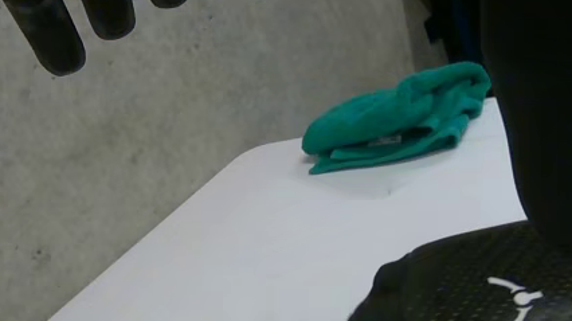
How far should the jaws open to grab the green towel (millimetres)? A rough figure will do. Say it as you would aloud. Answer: Eighty-six millimetres
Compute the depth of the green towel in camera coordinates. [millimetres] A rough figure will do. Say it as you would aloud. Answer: Six hundred twelve millimetres
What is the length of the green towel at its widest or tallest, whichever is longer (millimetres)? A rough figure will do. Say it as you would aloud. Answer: Two hundred forty-six millimetres
